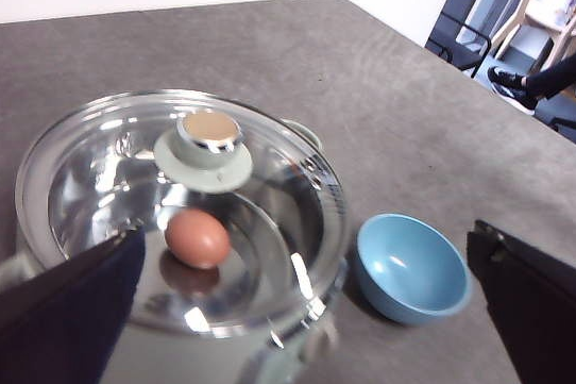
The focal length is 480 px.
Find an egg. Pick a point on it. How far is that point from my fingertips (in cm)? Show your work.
Where the fingertips would meet: at (308, 238), depth ≈ 13.3 cm
Egg: at (197, 237), depth ≈ 40.3 cm
Forward = object depth - fingertip depth = 40.3 - 13.3 = 27.0 cm
Right of the fingertips ≈ -9.3 cm
Down from the fingertips ≈ 5.4 cm
Total distance = √(forward² + right² + down²) = √(27.0² + (-9.3)² + 5.4²) = 29.1 cm
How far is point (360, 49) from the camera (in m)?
1.003
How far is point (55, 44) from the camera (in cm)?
70.6
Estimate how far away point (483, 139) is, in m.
0.842
